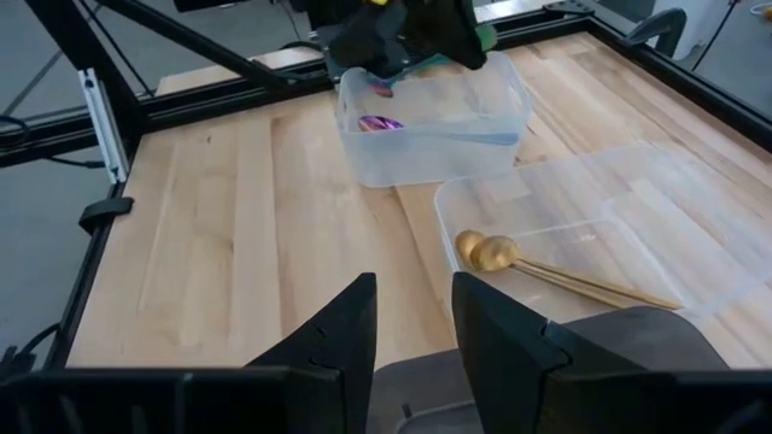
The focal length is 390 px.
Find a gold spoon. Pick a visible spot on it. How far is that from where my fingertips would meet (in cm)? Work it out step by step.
Where the fingertips would meet: at (420, 285), depth ≈ 10.9 cm
Gold spoon: at (489, 254), depth ≈ 35.2 cm
Forward = object depth - fingertip depth = 35.2 - 10.9 = 24.3 cm
Right of the fingertips ≈ 8.5 cm
Down from the fingertips ≈ 1.4 cm
Straight-line distance = √(forward² + right² + down²) = √(24.3² + 8.5² + 1.4²) = 25.8 cm
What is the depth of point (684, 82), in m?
0.504
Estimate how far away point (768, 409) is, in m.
0.036
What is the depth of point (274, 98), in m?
0.606
